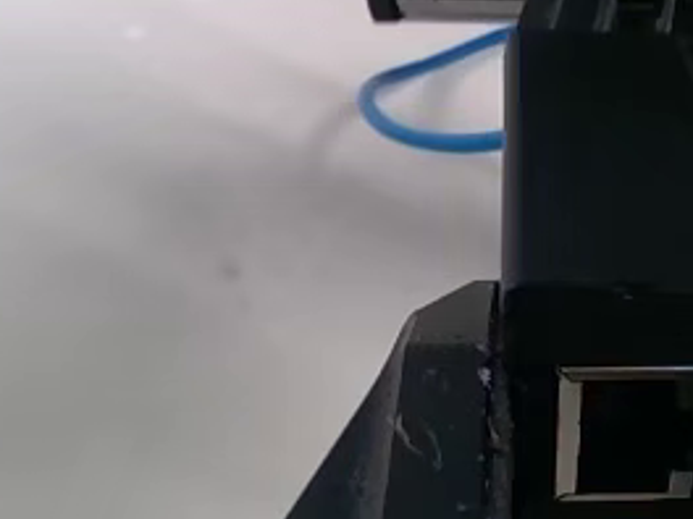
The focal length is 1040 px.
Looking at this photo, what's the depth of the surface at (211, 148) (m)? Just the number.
0.288
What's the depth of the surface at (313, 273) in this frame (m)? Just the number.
0.264
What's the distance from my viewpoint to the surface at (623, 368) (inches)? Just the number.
3.0
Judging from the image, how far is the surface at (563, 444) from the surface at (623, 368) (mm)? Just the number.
8
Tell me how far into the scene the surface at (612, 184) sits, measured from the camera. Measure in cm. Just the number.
8.7
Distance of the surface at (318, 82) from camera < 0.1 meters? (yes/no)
No
